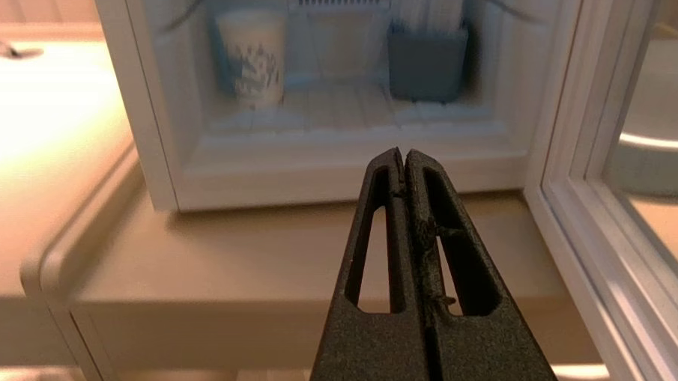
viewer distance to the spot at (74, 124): 641 millimetres
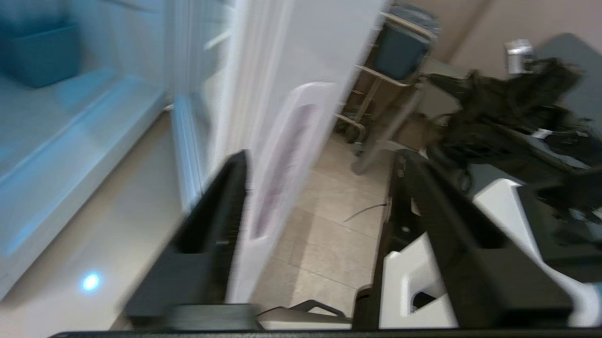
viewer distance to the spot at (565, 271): 245 millimetres
